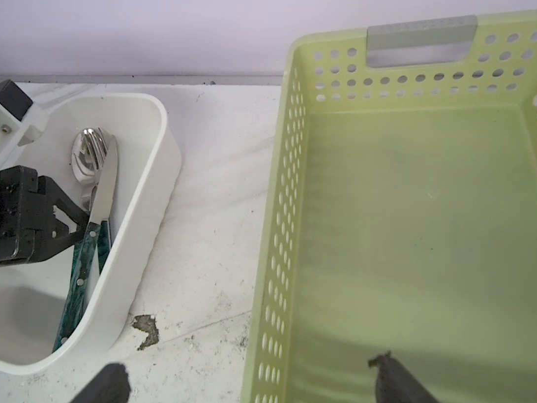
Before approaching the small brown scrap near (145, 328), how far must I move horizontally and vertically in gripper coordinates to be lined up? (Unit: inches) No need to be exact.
Left: 3in / down: 6in
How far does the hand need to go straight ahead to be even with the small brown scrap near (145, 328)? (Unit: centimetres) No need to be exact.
15cm
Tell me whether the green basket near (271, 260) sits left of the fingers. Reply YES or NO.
NO
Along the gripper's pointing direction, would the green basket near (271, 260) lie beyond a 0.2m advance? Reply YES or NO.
NO
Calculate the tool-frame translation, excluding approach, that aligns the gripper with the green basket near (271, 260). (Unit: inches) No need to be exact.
Right: 1in / down: 2in
